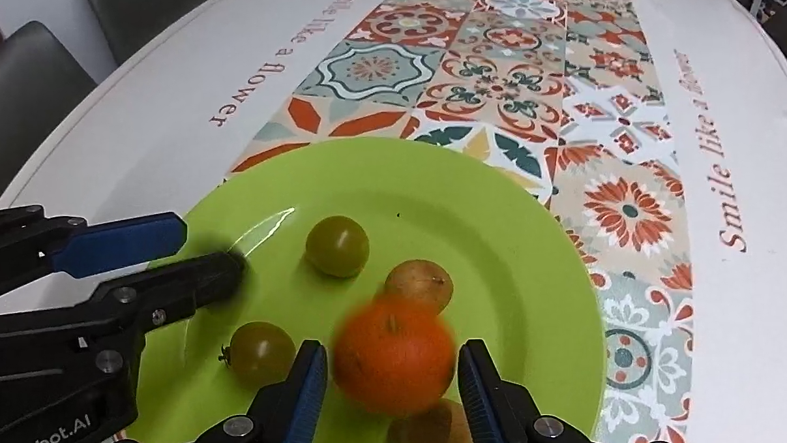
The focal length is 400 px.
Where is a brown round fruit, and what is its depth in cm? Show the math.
Pixel: (420, 284)
Edge pixels: (391, 270), (452, 294)
Span in pixels = √((452 − 391)² + (294 − 270)²) = 66 px
Actual span ≈ 2.7 cm
Distance = focal length × actual span / span in pixels = 400 × 2.7 / 66 = 16.4 cm
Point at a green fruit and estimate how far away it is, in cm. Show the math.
Pixel: (336, 245)
Edge pixels: (308, 233), (367, 260)
Span in pixels = √((367 − 308)² + (260 − 233)²) = 65 px
Actual span ≈ 2.9 cm
Distance = focal length × actual span / span in pixels = 400 × 2.9 / 65 = 17.8 cm
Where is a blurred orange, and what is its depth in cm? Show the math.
Pixel: (394, 358)
Edge pixels: (333, 344), (454, 368)
Span in pixels = √((454 − 333)² + (368 − 344)²) = 123 px
Actual span ≈ 3.3 cm
Distance = focal length × actual span / span in pixels = 400 × 3.3 / 123 = 10.7 cm
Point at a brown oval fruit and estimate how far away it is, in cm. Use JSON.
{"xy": [439, 436], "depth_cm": 12.7}
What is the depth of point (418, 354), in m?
0.10
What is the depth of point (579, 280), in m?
0.16
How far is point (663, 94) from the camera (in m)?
0.27
